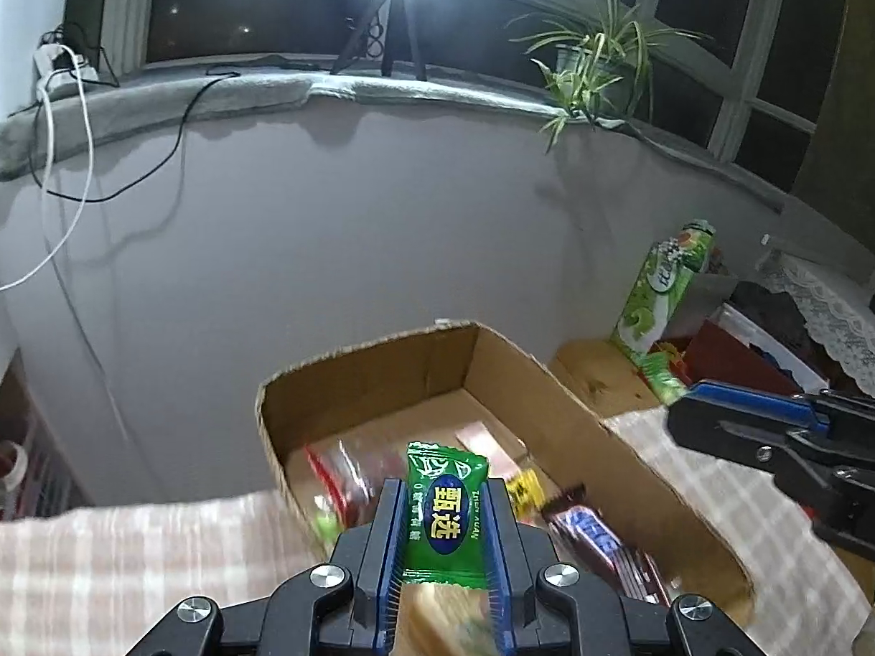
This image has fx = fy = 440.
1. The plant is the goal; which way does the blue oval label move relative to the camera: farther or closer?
farther
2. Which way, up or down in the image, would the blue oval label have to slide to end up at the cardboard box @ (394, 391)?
up
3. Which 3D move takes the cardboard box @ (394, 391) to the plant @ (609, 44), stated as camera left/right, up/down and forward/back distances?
right by 258 millimeters; up by 463 millimeters; forward by 150 millimeters
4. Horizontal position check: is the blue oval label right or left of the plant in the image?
left
